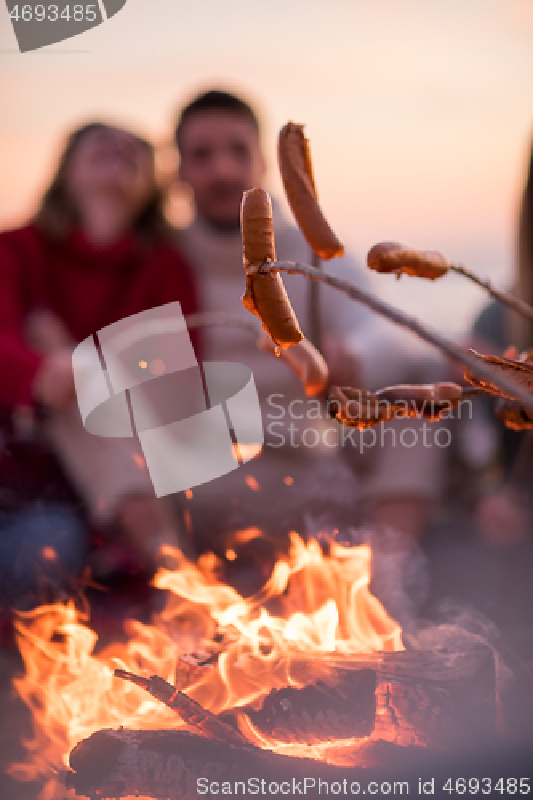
<question>how far away is the wooden stick at (184, 708) from the camera in this shot
A) 139 cm
B) 244 cm
C) 427 cm
D) 80 cm</question>
<answer>D)</answer>
<question>Tell me the distance from the viewpoint to the burning log at (388, 703).
A) 151 cm
B) 79 cm</question>
<answer>B)</answer>
<question>The sausage at (264, 282) or the firewood at (319, 711), farther from camera?
A) the firewood
B) the sausage</question>
<answer>A)</answer>
<question>Is the separation between the spot at (295, 570) and the camera under 40 cm?
A) Yes
B) No</question>
<answer>B)</answer>
